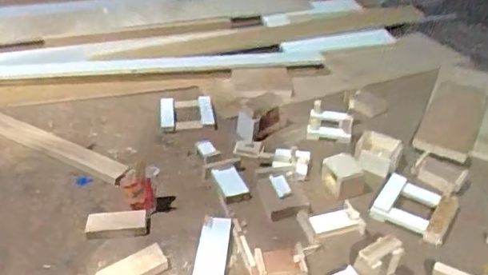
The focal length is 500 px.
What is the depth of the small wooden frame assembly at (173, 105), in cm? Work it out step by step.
Endpoints: (159, 115), (214, 112)
Physical span ≈ 11.6 cm
Apparent span = √((214 - 159)² + (115 - 112)²) = 55 px
Depth = focal length × physical span / apparent span = 500 × 11.6 / 55 = 105.5 cm
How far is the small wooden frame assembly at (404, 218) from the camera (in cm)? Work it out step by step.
Endpoints: (379, 192), (451, 223)
Physical span ≈ 13.4 cm
Apparent span = √((451 - 379)² + (223 - 192)²) = 78 px
Depth = focal length × physical span / apparent span = 500 × 13.4 / 78 = 85.9 cm
